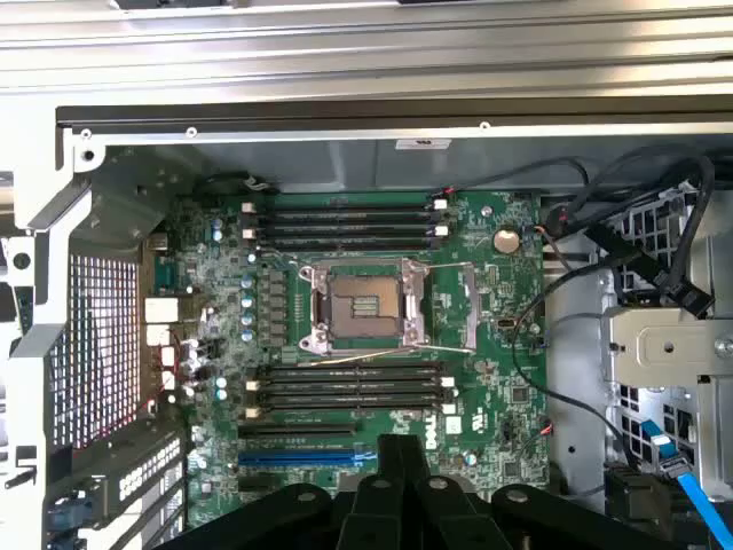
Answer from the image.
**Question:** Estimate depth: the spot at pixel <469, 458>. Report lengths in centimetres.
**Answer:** Around 35.2 cm.

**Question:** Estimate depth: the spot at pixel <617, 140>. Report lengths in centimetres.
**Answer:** Around 23.4 cm.

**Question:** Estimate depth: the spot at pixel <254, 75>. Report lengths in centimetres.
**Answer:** Around 38.1 cm.

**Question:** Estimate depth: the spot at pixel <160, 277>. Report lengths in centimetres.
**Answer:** Around 34.9 cm.

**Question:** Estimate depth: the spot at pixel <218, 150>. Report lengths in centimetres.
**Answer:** Around 26.2 cm.

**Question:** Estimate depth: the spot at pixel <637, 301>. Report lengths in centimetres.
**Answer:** Around 32.9 cm.

